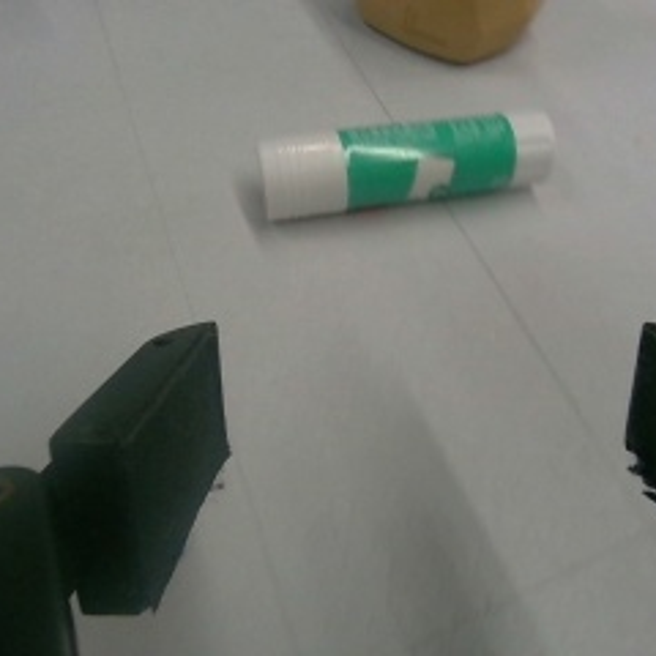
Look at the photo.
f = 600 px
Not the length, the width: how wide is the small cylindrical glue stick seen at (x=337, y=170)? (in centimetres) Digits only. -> 2.4
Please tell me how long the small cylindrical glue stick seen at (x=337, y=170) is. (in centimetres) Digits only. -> 9.4
